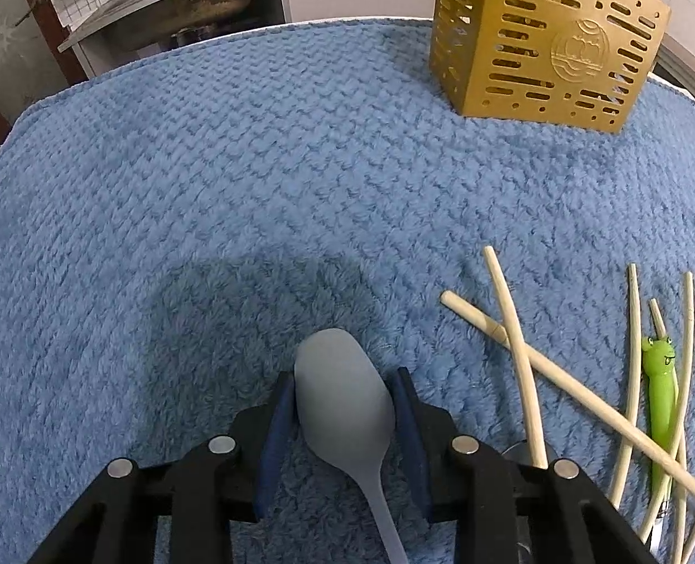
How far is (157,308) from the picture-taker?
0.138m

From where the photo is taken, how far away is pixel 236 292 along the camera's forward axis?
14.0cm

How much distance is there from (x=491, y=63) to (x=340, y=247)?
14.3 centimetres

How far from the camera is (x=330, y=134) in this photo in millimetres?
185

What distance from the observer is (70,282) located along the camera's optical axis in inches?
5.78

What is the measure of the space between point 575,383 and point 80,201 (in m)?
0.290

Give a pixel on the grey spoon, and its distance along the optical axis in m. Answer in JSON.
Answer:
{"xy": [342, 416], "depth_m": 0.108}

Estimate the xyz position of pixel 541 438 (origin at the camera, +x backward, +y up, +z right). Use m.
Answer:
(-0.096, -0.053, 0.067)

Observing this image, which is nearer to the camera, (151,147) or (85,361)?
(85,361)

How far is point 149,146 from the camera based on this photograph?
0.633 feet

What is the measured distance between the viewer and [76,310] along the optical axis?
0.139 m

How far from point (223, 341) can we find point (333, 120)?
14.2 centimetres

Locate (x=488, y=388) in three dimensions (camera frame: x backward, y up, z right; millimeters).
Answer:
(-119, -40, 54)

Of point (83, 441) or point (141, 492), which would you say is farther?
point (83, 441)

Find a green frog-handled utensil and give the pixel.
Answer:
(660, 388)

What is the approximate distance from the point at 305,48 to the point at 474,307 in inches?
10.02

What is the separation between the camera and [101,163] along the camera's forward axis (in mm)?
192

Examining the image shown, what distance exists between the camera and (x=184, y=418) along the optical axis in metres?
0.116

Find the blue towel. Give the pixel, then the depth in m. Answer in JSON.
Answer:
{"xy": [175, 193], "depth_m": 0.170}

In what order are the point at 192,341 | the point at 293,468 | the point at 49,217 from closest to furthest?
the point at 293,468 < the point at 192,341 < the point at 49,217
